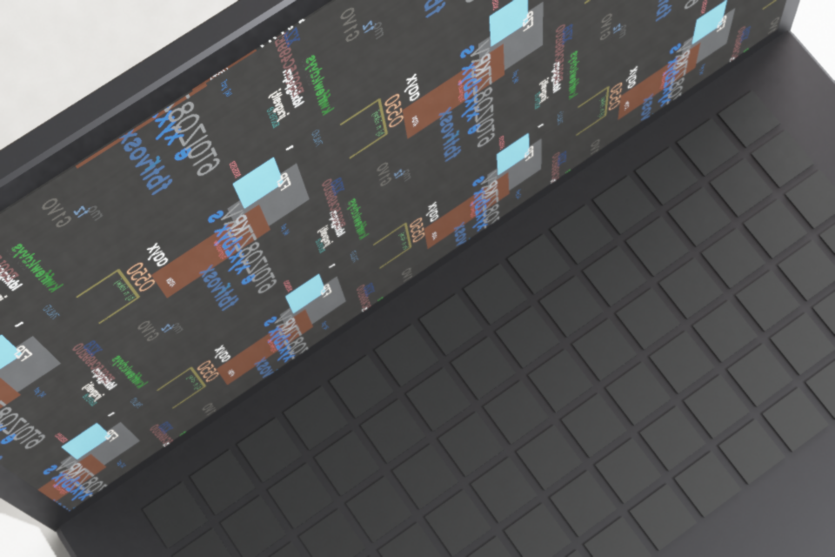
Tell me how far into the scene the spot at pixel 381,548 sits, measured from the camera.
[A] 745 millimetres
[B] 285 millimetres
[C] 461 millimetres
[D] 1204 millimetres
C
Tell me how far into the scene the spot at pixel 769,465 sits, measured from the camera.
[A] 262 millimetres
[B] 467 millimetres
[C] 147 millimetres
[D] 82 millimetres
B
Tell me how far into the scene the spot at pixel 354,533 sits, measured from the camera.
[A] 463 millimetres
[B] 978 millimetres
A
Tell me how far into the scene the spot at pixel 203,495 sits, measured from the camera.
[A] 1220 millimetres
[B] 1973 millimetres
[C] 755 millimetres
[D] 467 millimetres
D
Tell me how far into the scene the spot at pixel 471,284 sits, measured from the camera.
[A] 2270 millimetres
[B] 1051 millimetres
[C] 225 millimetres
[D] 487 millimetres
D
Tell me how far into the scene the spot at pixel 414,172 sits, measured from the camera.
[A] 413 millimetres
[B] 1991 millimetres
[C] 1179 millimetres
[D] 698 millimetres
A
